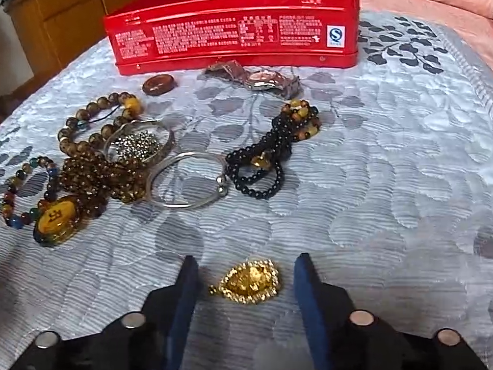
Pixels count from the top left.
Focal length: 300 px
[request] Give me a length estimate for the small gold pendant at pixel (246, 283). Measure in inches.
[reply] 1.2 inches
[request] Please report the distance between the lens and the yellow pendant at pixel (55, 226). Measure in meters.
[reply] 0.149 meters
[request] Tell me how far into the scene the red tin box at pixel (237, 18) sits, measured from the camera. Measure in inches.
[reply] 9.1 inches
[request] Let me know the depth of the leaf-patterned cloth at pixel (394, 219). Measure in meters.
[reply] 0.136 meters
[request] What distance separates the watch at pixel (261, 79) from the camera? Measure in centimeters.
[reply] 23.1 centimeters
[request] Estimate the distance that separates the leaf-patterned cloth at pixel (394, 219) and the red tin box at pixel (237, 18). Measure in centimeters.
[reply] 20.4 centimeters
